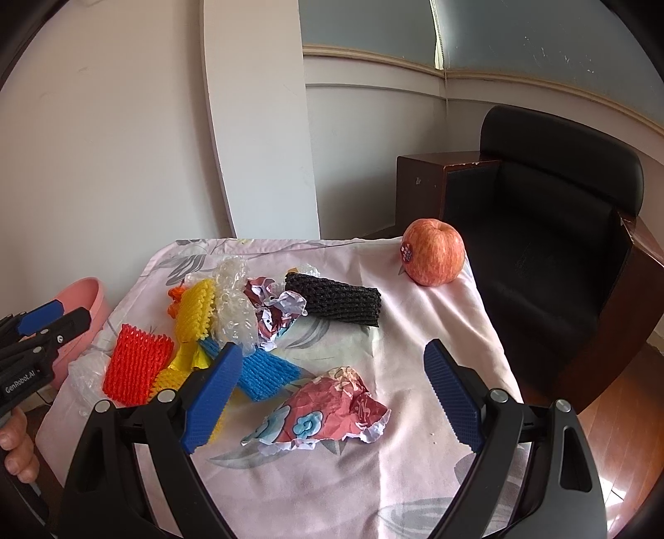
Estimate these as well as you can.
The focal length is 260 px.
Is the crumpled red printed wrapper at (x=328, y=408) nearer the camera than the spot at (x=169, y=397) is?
nope
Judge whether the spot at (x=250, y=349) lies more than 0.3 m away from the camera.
nope
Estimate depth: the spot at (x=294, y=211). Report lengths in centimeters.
Around 75.9 cm.
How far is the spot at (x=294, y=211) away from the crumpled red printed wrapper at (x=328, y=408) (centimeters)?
That's roughly 68.0 cm.
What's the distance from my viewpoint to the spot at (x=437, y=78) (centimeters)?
99.8 cm.
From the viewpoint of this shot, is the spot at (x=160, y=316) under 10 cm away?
nope
